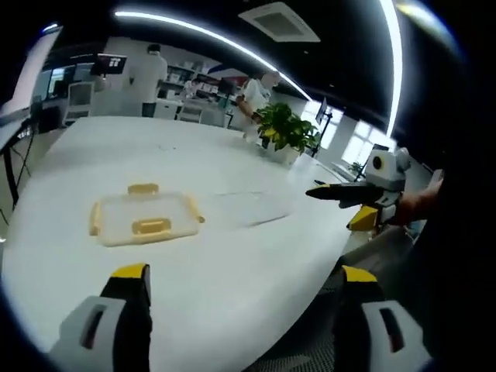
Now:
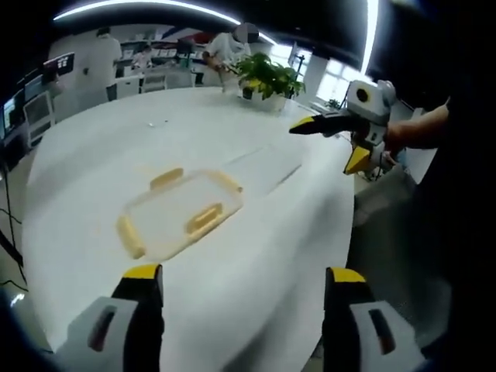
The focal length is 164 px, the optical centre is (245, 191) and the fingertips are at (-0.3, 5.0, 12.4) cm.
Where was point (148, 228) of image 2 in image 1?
[111, 218]
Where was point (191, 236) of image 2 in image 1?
[135, 237]
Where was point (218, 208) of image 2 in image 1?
[165, 222]
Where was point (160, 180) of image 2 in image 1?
[136, 188]
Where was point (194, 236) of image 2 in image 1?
[138, 238]
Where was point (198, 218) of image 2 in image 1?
[143, 223]
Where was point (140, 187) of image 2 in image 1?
[123, 189]
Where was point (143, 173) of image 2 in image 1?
[132, 181]
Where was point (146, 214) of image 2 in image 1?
[115, 209]
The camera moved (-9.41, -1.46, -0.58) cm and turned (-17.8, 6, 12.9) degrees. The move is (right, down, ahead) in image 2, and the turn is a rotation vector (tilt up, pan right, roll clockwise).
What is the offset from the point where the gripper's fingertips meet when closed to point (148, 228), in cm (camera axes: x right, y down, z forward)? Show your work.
In image 1: (111, 218)
Lens distortion: too large to triangulate
Depth: about 19.0 cm
Right of the camera: about -13.2 cm
Down from the camera: about 4.9 cm
From the fingertips = (right, down, depth) - fingertips = (-13.2, 4.9, 19.0) - (-0.3, 5.0, 12.4) = (-12.9, -0.1, 6.6) cm
Between the fingers? no
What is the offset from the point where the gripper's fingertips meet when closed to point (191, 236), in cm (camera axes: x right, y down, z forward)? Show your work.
In image 1: (135, 237)
Lens distortion: too large to triangulate
Depth: about 18.9 cm
Right of the camera: about -6.6 cm
Down from the camera: about 5.5 cm
From the fingertips = (right, down, depth) - fingertips = (-6.6, 5.5, 18.9) - (-0.3, 5.0, 12.4) = (-6.3, 0.5, 6.5) cm
Between the fingers? no
